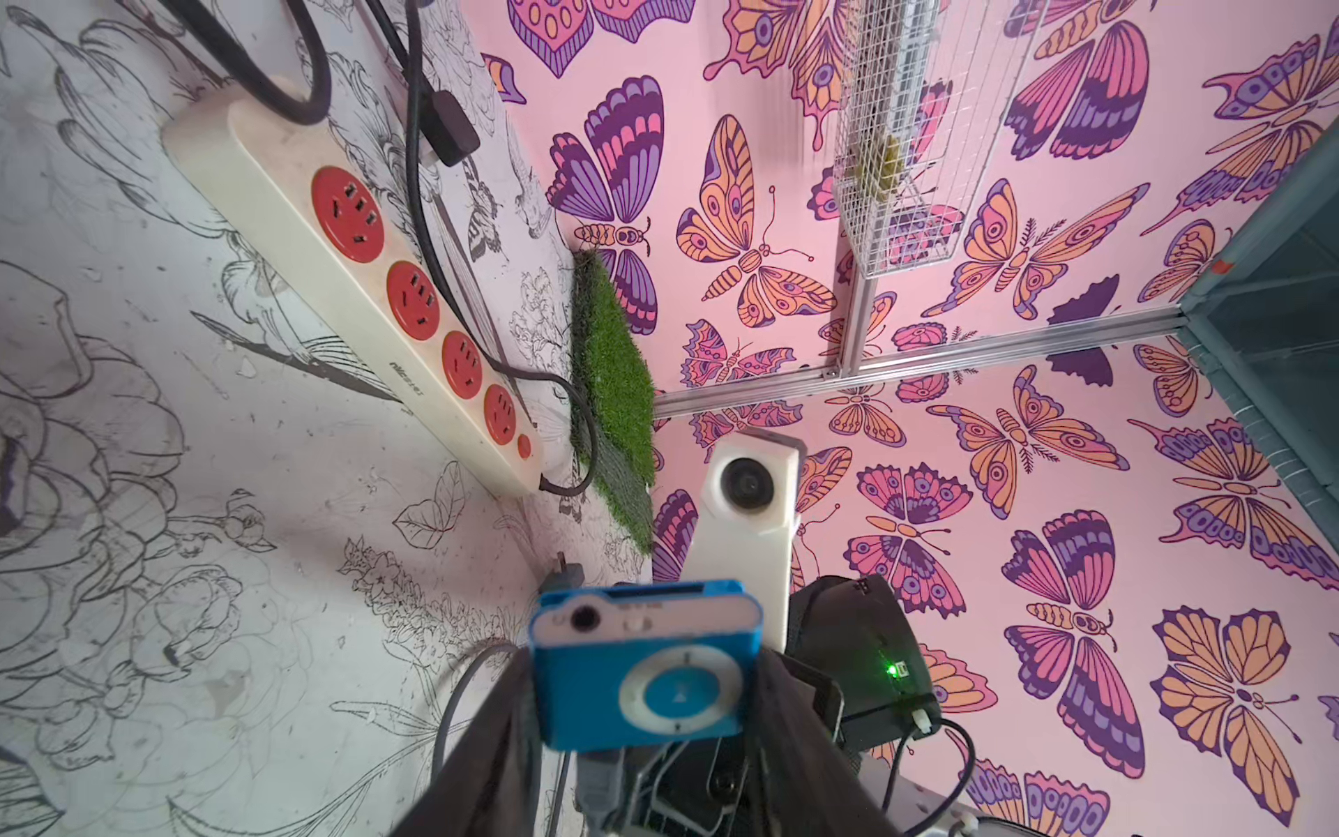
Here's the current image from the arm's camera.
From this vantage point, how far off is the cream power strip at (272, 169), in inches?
6.7 in

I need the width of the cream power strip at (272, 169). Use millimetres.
51 mm

